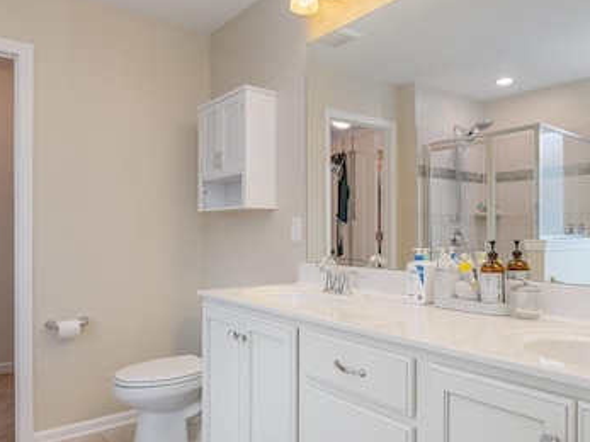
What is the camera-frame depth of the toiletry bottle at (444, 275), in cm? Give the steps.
Edges: (443, 252), (443, 304)
Physical span across the line of sight ≈ 18.8 cm
Span in the image = 304 - 252 = 52 px
Focal length ≈ 480 px
Depth = focal length × physical span / span in the image = 480 × 18.8 / 52 = 173.5 cm
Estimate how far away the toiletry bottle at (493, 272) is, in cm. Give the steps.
Edges: (491, 240), (491, 304)
Physical span across the line of sight ≈ 20.9 cm
Span in the image = 304 - 240 = 64 px
Depth = focal length × physical span / span in the image = 480 × 20.9 / 64 = 156.8 cm
